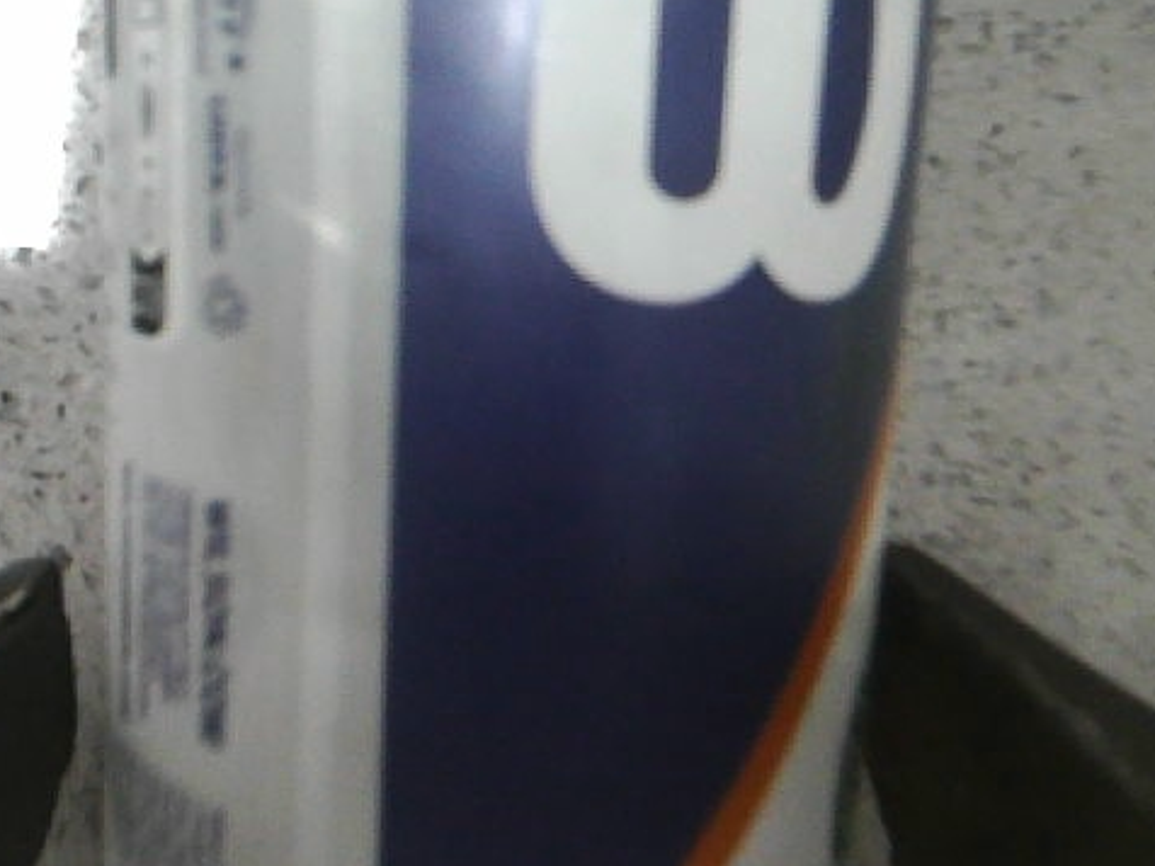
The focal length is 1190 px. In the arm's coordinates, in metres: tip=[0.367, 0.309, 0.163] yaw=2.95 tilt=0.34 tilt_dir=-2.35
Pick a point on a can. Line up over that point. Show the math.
Can: at (513, 66)
Spot straight below the gripper: (496, 644)
Gap right in the picture: about -0.006 m
Gap up in the picture: about 0.051 m
Picture right, in the arm's axes = (cos(yaw), sin(yaw)) = (cos(2.95), sin(2.95)) = (-0.982, 0.190)
Picture up, in the arm's axes = (-sin(yaw), cos(yaw)) = (-0.190, -0.982)
Move = gap right * picture right + gap up * picture up = -0.006 * (-0.982, 0.190) + 0.051 * (-0.190, -0.982) = (-0.004, -0.051) m
Target = tip + move = (0.367, 0.309) + (-0.004, -0.051) = (0.363, 0.258) m
Length of the move = sqrt((-0.004)^2 + (-0.051)^2) = 0.051 m
Already lined up (within 0.02 m)? 0.051 >= 0.02, so no
